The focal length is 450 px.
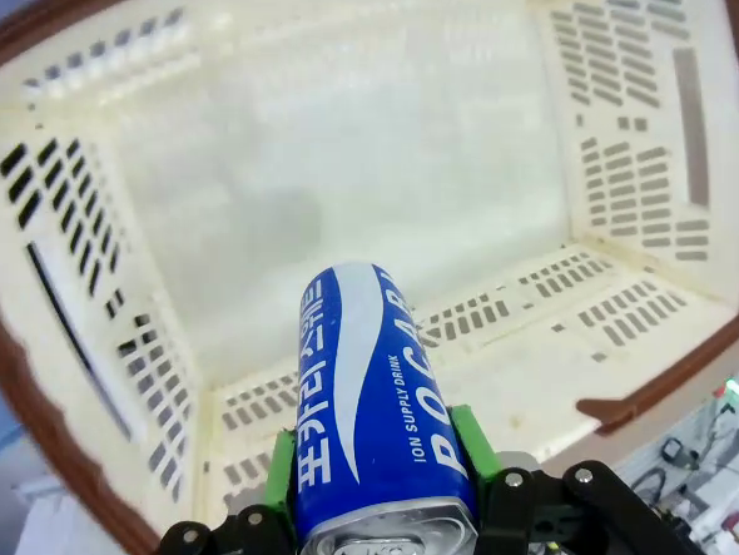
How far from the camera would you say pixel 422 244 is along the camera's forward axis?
0.364 meters

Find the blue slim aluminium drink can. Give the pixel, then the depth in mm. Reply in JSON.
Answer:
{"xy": [373, 383], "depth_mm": 129}

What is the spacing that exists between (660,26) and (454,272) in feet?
0.835

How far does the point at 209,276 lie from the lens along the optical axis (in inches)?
12.84

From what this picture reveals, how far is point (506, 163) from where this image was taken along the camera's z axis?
1.187ft

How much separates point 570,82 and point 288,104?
22.9 centimetres

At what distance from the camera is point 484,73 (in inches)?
13.14

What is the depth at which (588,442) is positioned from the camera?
0.208m

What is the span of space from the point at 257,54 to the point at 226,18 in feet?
0.353

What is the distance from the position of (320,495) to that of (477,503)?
0.038m

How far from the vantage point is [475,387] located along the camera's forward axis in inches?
10.49

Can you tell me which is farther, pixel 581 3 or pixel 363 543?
pixel 581 3

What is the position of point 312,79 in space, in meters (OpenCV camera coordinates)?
(-0.040, -0.142, 0.303)

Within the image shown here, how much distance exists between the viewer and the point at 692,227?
0.261 meters

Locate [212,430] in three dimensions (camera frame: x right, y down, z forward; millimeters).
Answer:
(-111, 107, 294)

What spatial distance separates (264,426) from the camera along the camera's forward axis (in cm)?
28.6

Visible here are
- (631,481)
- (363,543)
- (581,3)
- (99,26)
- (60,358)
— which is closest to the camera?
(363,543)

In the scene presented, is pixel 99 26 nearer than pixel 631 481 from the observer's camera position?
Yes
